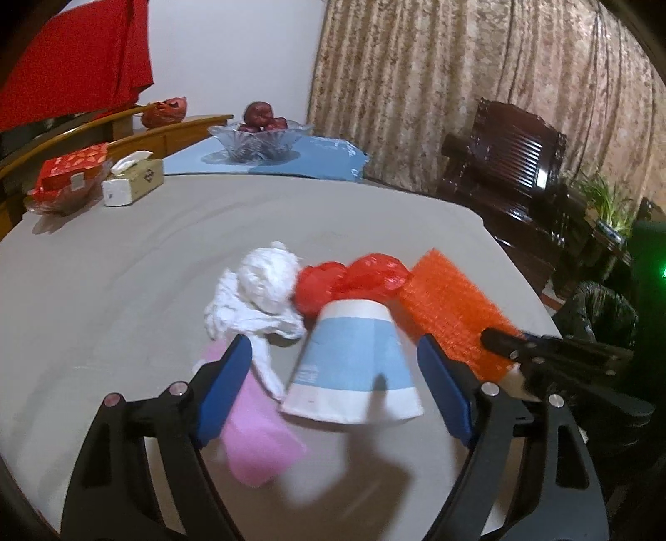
**How far away does the spot at pixel <440, 418> sit from the point where this was shot?
a) 2.8 inches b) 5.7 inches c) 23.9 inches d) 11.7 inches**
b) 5.7 inches

**I need to know: is the spot at pixel <427, 187> nearer the camera than the spot at pixel <305, 304> is?
a) Yes b) No**
b) No

**Give the depth of the spot at pixel <376, 150> relative to the camera.
a) 81.2 inches b) 40.6 inches**
a) 81.2 inches

**From the camera, how far is the spot at pixel <483, 145>?
a) 30.5 inches b) 54.5 inches**
b) 54.5 inches

**What's the depth to the spot at pixel <361, 390>?
a) 5.2 inches b) 16.9 inches c) 9.4 inches**
a) 5.2 inches

